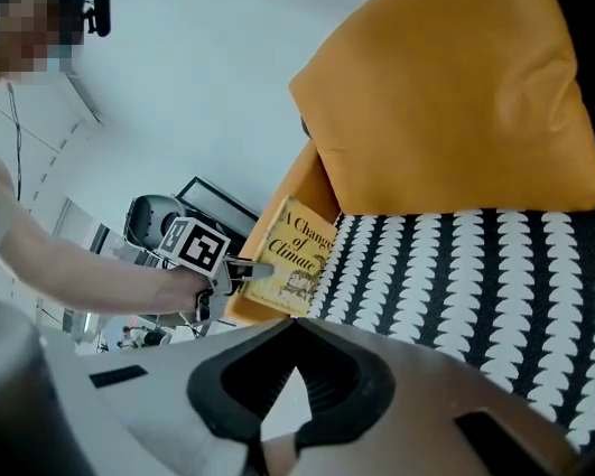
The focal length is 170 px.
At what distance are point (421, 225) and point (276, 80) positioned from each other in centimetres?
60.0

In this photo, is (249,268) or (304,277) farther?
(304,277)

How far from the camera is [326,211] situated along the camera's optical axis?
48.0cm

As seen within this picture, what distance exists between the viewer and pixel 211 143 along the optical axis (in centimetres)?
92.9

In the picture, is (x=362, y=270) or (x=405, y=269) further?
(x=362, y=270)

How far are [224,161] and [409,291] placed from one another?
49.30 inches

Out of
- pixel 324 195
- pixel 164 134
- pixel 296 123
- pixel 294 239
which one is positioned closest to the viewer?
pixel 294 239

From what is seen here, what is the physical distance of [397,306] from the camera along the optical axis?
22.4 cm

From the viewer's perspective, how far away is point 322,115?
29.0 cm

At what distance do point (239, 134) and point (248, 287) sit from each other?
796 mm

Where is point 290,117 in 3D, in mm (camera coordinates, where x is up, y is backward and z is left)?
(461, -558, 27)

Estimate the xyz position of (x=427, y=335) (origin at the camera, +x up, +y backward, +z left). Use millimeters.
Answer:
(-128, -170, -166)

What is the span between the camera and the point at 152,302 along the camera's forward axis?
0.19 metres

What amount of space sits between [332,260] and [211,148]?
1091 mm

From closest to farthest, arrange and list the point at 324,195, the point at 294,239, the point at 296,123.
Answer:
the point at 294,239 < the point at 324,195 < the point at 296,123

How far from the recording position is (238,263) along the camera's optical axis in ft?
0.89

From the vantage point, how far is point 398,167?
22.5 centimetres

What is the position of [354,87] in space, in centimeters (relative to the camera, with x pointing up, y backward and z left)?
(23.1, -19.9, -8.8)

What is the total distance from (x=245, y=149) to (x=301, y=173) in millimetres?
610

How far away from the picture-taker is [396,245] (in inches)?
10.85

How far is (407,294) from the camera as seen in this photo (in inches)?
8.66

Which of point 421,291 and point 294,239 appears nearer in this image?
point 421,291

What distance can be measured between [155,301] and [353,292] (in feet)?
1.07
